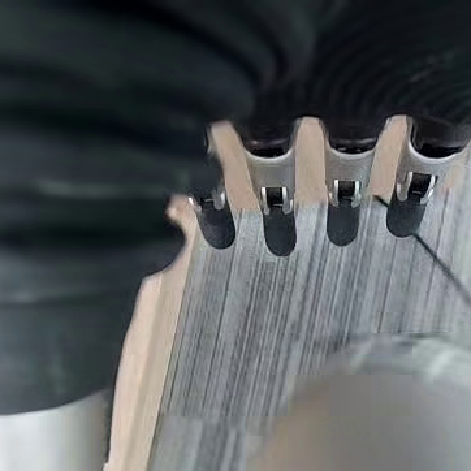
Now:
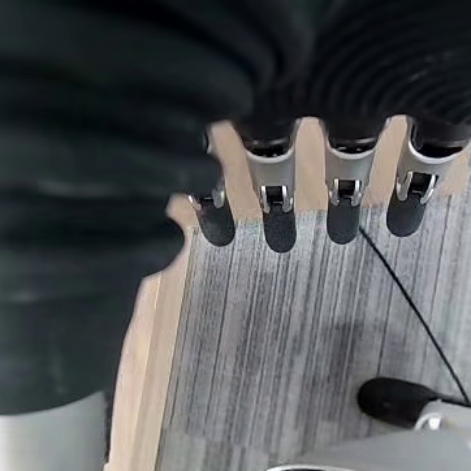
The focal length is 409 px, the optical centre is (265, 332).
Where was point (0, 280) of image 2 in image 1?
on the gripper
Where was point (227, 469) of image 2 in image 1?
[222, 450]
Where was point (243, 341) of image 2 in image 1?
[243, 327]
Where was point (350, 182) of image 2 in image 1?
on the gripper
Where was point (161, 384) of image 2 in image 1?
[161, 367]
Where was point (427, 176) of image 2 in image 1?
on the gripper
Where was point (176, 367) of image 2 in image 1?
[175, 351]
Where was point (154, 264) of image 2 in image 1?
on the gripper
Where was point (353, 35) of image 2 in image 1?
on the gripper
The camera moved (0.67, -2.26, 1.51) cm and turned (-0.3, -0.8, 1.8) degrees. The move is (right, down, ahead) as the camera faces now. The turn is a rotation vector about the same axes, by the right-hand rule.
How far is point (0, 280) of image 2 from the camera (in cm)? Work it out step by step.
Match in image 1: it moves with the camera, so can't triangulate
Depth by eye ≈ 4.8 cm
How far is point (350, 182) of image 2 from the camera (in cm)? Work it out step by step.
Match in image 1: it moves with the camera, so can't triangulate
Depth by eye ≈ 14.7 cm
